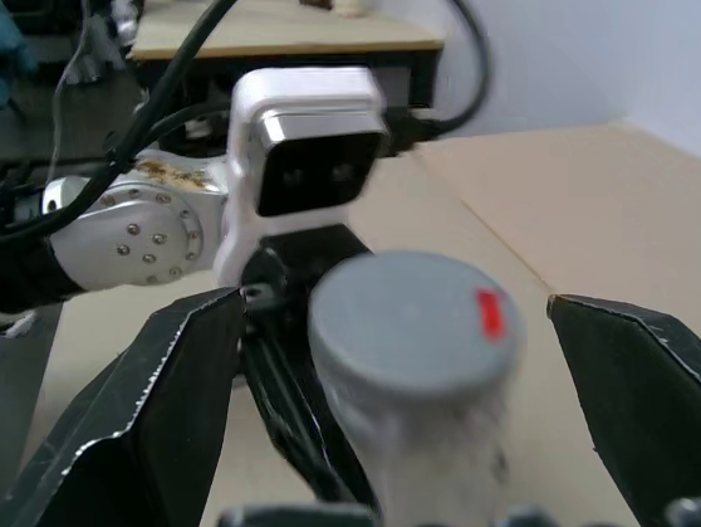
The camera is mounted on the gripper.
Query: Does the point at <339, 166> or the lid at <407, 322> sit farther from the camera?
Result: point at <339, 166>
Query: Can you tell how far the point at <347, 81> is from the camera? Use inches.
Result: 6
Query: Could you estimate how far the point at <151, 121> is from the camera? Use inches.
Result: 7
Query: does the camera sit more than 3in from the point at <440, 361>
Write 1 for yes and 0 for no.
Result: 1
